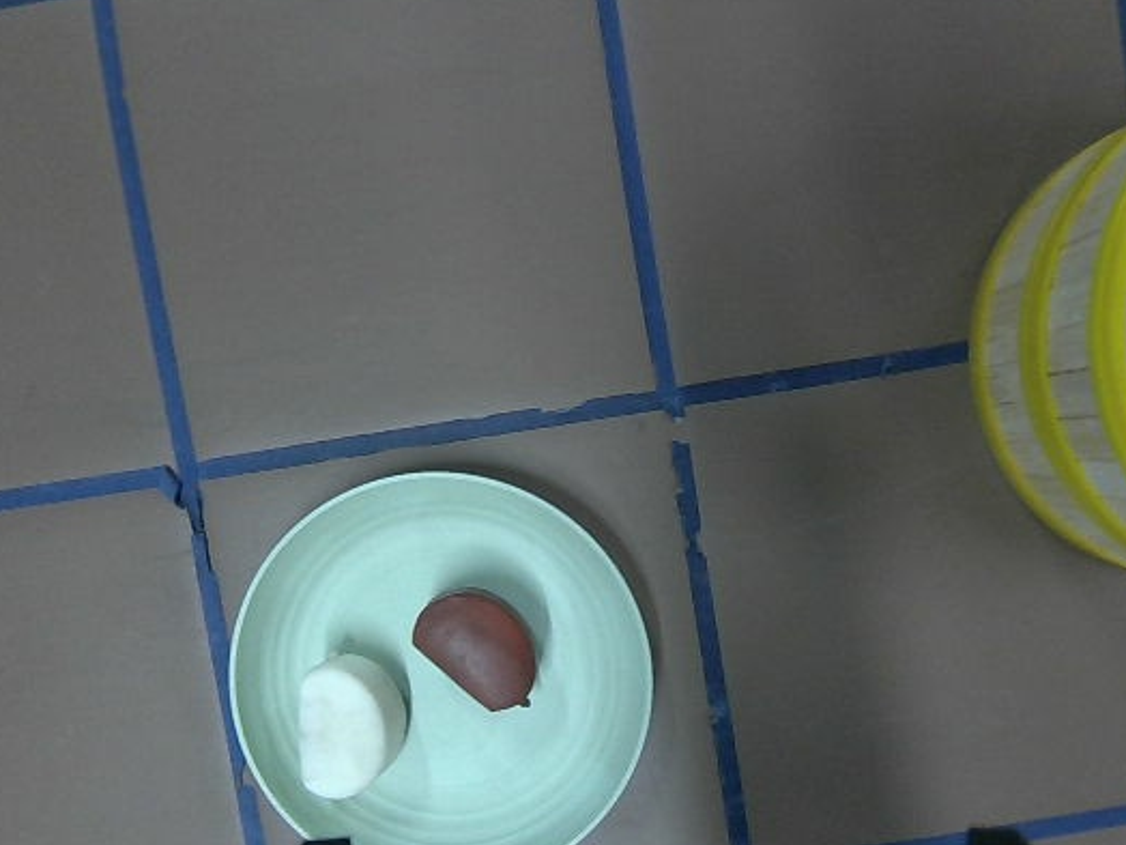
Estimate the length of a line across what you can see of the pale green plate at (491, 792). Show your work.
Physical span ≈ 20.6 cm
Edges: (261, 571), (623, 786)
Span in pixels = √((623 − 261)² + (786 − 571)²) = 421 px
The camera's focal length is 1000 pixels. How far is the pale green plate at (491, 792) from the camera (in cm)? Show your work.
Depth = focal length × physical span / span in pixels = 1000 × 20.6 / 421 = 48.9 cm
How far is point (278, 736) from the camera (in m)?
0.502
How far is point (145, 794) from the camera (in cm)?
51.8
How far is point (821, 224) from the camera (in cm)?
46.8
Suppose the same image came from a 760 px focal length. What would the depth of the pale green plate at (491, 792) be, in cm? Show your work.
Depth = focal length × physical span / span in pixels = 760 × 20.6 / 421 = 37.2 cm
